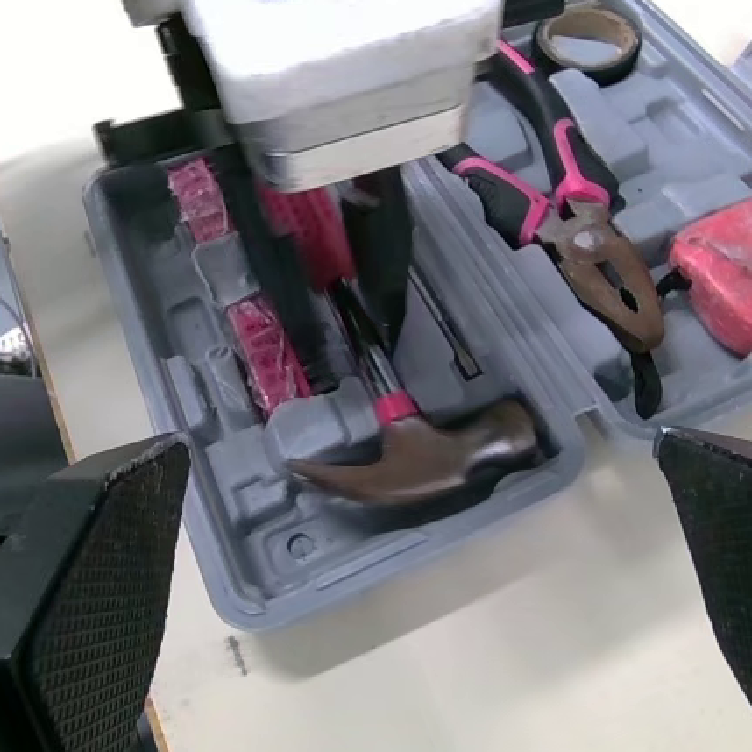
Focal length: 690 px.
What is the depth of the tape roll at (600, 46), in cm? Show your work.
Physical span ≈ 4.4 cm
Edge pixels: (534, 33), (638, 54)
Span in the image = √((638 − 534)² + (54 − 33)²) = 106 px
Distance = focal length × physical span ÷ span in the image = 690 × 4.4 ÷ 106 = 28.6 cm
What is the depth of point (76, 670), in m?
0.064
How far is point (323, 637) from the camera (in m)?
0.205
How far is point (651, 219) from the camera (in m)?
0.245
